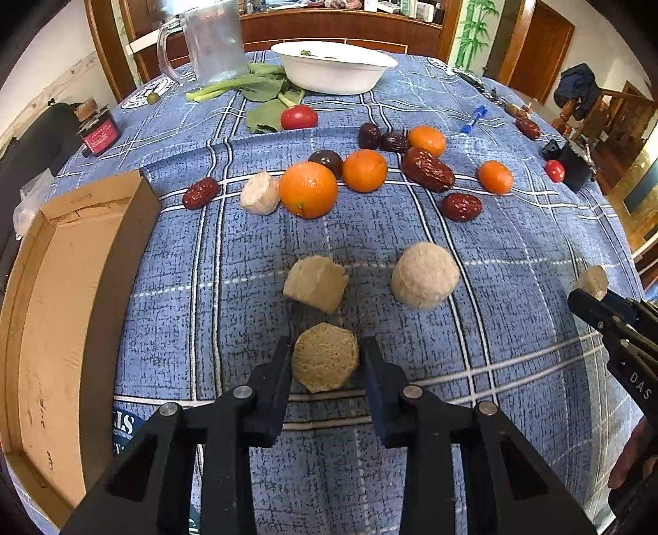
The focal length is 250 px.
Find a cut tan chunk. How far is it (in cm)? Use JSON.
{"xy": [315, 282], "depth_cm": 11.7}
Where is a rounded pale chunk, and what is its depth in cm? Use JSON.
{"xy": [424, 274], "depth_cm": 11.6}
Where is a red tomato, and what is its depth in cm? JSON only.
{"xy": [299, 117], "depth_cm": 18.7}
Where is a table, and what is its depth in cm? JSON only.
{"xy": [514, 255], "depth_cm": 15.7}
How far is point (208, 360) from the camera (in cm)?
12.2
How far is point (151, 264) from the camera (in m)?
0.146
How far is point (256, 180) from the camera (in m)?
0.153
